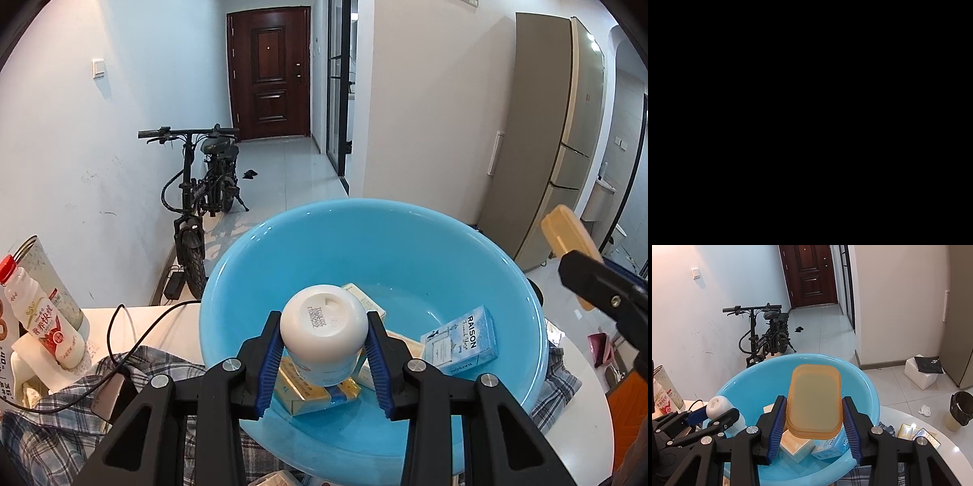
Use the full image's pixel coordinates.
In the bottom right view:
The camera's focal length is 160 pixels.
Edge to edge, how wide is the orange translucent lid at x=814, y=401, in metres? 0.037 metres
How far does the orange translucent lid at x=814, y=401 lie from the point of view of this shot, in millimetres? 103 millimetres
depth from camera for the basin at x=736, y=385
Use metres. 0.312 metres
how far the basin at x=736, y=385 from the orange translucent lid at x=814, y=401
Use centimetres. 26.9 centimetres
